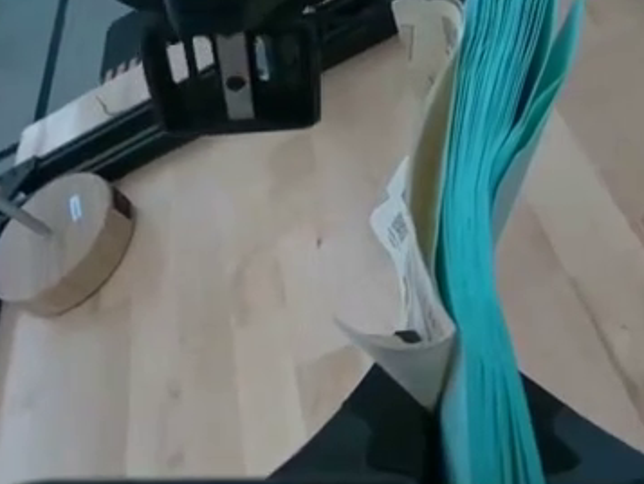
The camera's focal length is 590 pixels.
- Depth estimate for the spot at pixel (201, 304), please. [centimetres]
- 47.2 centimetres
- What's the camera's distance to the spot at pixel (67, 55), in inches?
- 123.0 inches
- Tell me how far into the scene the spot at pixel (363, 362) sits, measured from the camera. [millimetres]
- 375 millimetres
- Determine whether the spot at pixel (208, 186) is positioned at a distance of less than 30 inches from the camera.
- yes
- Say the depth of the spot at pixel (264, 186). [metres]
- 0.512 metres
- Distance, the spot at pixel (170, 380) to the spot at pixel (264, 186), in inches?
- 6.9 inches
